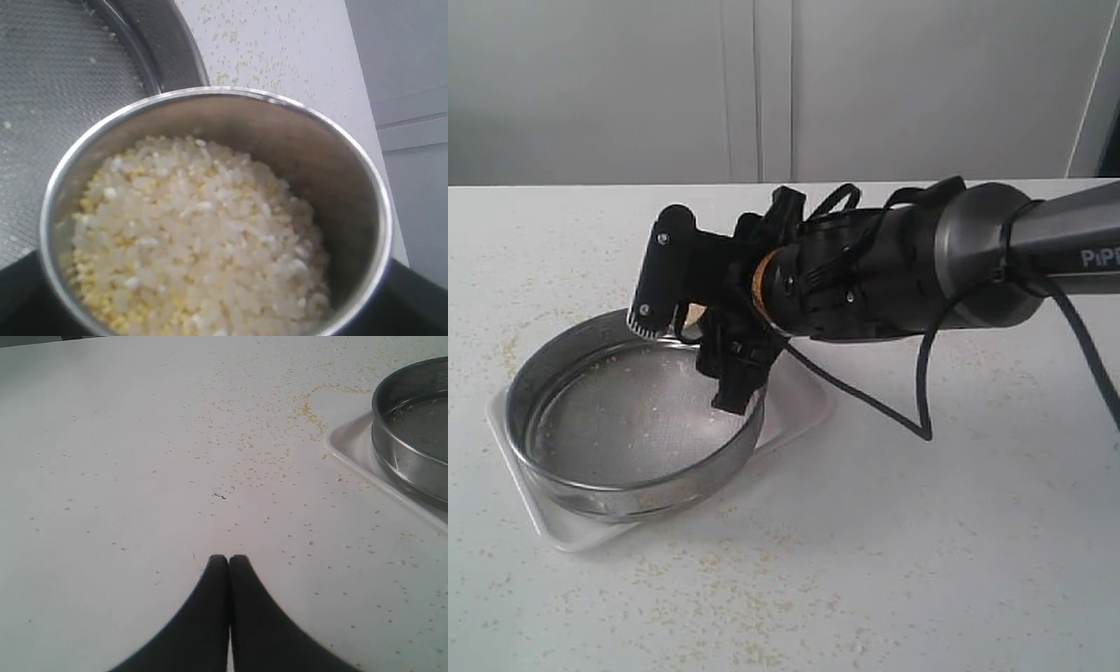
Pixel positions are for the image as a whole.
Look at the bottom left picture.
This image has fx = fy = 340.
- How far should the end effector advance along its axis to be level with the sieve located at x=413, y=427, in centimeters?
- 24.7 centimeters
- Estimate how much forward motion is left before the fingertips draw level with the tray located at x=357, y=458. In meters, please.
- 0.226 meters
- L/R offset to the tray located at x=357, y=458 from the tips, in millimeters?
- Right: 129 millimeters
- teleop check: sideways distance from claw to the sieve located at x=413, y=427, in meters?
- Right: 0.189 meters
